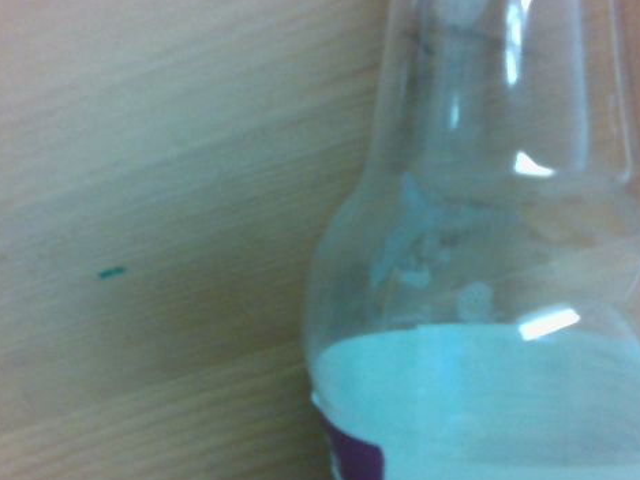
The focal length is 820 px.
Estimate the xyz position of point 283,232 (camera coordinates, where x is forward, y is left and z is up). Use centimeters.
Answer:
(14.1, 0.6, 0.1)

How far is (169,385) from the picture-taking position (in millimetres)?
143

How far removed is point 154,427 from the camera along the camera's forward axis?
0.14 metres

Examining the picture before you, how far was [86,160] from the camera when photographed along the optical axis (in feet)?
0.45

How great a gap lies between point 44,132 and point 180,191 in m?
0.02

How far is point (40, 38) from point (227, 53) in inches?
1.18

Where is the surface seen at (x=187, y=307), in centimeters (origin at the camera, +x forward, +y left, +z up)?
(14.2, 2.3, -1.2)

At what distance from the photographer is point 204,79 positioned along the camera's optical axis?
136 millimetres

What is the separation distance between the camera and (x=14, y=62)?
13.3cm

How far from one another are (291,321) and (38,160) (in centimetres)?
5.0

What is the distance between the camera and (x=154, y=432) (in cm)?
14.4

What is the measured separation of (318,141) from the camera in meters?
0.14

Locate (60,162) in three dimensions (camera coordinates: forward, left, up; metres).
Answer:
(0.136, 0.043, 0.013)

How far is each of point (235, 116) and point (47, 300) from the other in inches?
1.78

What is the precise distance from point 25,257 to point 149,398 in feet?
0.11

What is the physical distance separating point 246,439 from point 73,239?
1.82 inches

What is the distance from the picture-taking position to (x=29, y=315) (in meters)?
0.14

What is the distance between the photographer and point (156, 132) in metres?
0.14
